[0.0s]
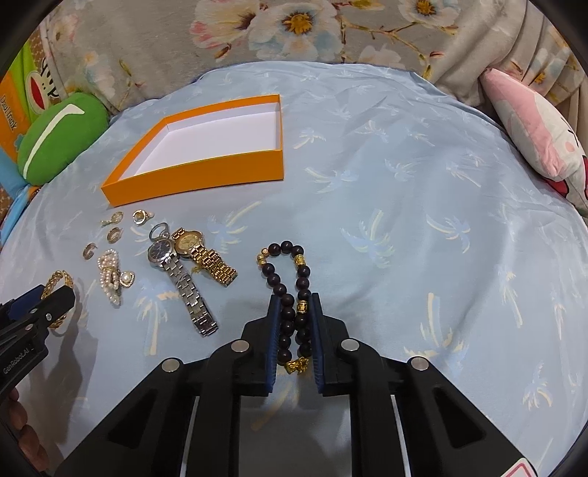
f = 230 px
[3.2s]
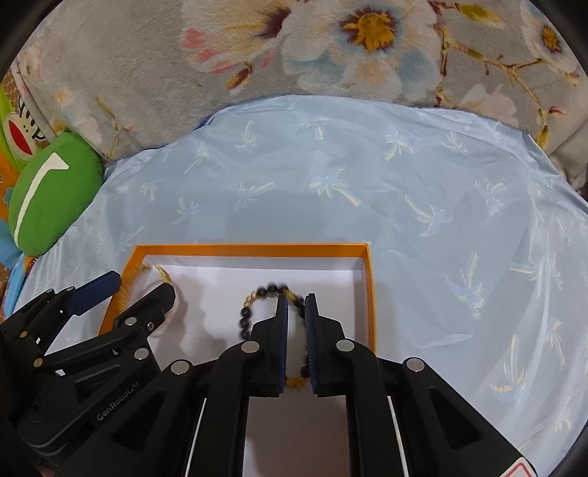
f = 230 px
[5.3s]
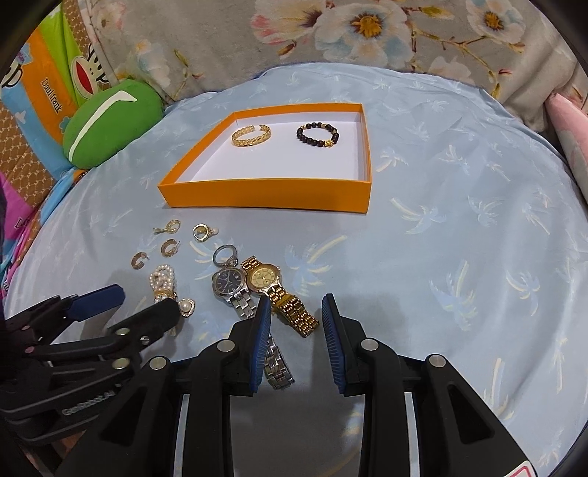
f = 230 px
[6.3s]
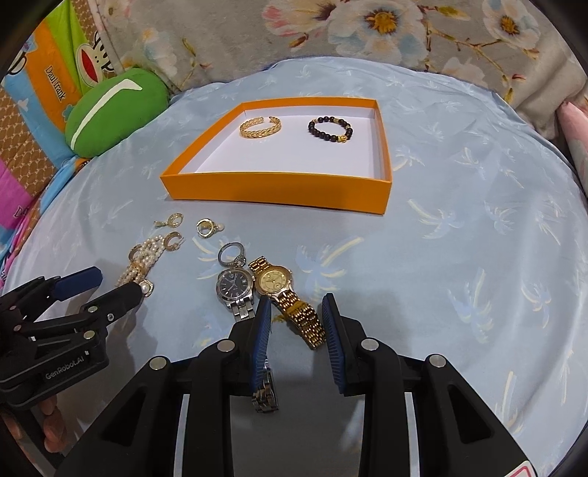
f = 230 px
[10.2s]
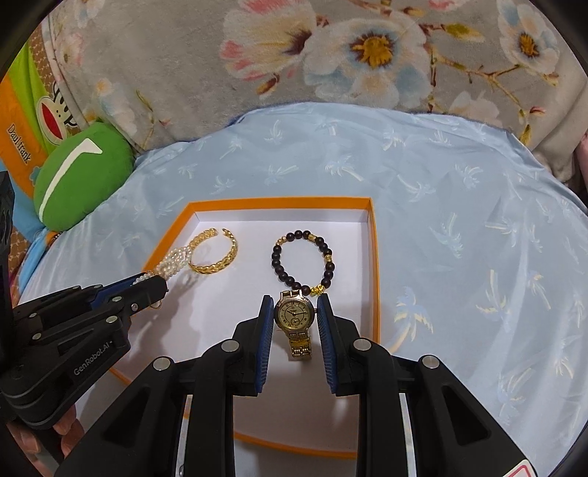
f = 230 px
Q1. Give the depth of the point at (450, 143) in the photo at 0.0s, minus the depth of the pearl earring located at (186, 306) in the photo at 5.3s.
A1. 4.9 inches

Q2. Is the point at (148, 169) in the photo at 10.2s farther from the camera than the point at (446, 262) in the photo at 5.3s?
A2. Yes

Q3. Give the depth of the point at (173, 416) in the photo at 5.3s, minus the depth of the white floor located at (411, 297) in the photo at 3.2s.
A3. -3.9 inches

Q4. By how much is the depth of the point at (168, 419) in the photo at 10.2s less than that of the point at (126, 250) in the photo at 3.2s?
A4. 7.1 inches

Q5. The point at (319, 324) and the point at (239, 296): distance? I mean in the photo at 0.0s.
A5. 2.5 inches

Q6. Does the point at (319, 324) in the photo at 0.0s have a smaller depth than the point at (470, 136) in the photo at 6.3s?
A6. Yes

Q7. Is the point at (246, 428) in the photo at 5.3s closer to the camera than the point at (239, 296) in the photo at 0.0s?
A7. Yes

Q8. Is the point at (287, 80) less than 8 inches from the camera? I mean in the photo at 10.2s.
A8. No

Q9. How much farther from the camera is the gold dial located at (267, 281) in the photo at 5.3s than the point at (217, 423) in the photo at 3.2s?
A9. 4.0 inches

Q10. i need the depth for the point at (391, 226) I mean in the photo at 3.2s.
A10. 7.3 inches

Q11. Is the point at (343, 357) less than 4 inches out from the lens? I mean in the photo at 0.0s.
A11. Yes

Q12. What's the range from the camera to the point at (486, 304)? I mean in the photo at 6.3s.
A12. 4.3 inches

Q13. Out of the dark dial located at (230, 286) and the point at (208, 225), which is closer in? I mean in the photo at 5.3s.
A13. The dark dial located at (230, 286)

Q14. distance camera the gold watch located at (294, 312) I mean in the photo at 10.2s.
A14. 4.9 inches

